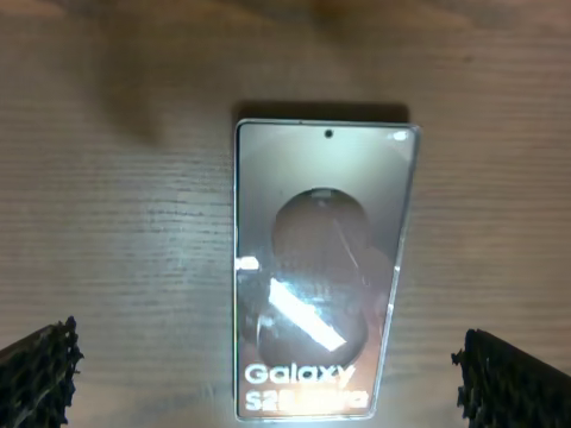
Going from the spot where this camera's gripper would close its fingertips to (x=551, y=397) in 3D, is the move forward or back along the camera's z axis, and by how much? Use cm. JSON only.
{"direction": "back", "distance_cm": 2.8}

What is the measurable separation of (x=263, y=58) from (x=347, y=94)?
39 mm

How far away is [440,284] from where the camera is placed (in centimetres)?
20.6

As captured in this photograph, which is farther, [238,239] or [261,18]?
[238,239]

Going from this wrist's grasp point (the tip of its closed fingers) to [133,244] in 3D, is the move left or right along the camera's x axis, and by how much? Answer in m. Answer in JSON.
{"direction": "left", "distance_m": 0.067}

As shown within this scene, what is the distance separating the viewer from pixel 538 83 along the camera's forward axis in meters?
0.175

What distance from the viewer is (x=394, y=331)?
0.213 m

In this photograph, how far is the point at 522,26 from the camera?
165 millimetres

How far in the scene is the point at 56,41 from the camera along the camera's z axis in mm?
143

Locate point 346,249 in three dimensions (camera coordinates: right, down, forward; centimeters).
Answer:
(2.8, 1.6, 18.1)

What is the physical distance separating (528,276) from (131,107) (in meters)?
0.217

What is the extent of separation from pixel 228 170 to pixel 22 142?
0.085 metres

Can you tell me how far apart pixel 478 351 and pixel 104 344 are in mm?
174

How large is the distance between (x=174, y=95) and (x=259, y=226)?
65 millimetres

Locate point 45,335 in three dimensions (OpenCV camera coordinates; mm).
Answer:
(-53, 27, 84)

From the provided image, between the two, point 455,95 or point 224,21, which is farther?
point 455,95

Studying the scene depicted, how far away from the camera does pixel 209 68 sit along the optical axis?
0.154 metres

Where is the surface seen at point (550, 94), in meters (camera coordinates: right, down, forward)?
(0.121, -0.055, 0.177)

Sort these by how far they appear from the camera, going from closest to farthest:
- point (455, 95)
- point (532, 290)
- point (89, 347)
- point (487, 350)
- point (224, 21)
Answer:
point (487, 350)
point (224, 21)
point (455, 95)
point (89, 347)
point (532, 290)

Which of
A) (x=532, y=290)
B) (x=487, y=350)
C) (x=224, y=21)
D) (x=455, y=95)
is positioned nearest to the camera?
(x=487, y=350)

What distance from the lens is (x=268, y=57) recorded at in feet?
0.512

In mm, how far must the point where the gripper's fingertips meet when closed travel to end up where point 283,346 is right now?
106

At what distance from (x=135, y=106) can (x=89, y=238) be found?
6.3 centimetres

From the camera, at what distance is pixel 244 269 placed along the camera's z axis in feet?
0.584

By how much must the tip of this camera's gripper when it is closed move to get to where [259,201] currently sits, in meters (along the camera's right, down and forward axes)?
(-0.008, -0.039, 0.072)

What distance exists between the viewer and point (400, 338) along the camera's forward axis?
0.707ft
